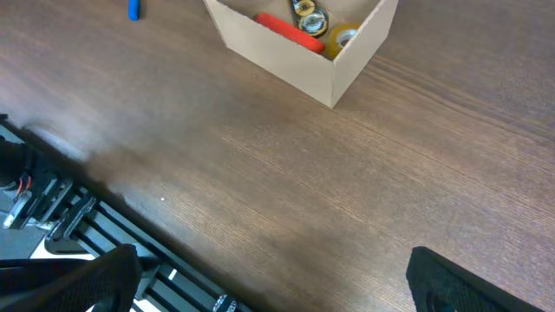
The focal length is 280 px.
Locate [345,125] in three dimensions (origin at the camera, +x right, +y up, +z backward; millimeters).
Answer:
(91, 38, -364)

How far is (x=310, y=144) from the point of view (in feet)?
1.197

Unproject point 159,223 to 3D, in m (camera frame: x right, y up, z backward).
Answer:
(-0.151, -0.090, -0.368)

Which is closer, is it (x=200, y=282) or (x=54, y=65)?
(x=200, y=282)

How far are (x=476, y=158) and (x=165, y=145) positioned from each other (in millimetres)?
399

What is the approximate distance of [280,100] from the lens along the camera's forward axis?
1.281 ft

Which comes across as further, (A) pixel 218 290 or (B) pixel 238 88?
(B) pixel 238 88

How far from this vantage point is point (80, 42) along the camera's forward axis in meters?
0.493

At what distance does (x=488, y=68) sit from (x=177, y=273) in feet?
1.503

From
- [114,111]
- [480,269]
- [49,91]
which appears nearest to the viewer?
[480,269]

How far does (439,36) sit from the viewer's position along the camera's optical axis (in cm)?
37.8

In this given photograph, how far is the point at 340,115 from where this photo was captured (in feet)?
1.211

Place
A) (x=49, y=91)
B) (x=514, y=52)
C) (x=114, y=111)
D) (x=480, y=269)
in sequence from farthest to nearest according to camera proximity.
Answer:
(x=49, y=91) > (x=114, y=111) > (x=514, y=52) > (x=480, y=269)

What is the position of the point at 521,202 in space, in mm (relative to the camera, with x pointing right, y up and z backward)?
(269, -52, -304)

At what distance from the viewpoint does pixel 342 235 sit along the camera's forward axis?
0.326m

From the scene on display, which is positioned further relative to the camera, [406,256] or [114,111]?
[114,111]

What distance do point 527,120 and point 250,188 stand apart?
0.341 m

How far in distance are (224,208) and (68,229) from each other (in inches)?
8.03

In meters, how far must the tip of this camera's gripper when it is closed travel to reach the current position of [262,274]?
0.256

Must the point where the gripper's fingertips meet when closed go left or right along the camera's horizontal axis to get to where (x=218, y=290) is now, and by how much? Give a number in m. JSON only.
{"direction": "left", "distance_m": 0.063}

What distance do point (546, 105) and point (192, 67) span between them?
1.526 ft

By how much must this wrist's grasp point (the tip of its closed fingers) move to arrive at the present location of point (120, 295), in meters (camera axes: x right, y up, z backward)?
(-0.046, -0.007, 0.012)

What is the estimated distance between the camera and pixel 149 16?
1.580 ft

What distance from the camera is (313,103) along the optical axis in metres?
0.381

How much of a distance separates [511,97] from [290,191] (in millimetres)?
292

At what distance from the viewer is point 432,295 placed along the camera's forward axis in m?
0.081

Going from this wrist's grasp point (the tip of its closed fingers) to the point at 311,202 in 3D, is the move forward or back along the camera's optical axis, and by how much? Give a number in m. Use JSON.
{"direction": "forward", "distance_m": 0.248}
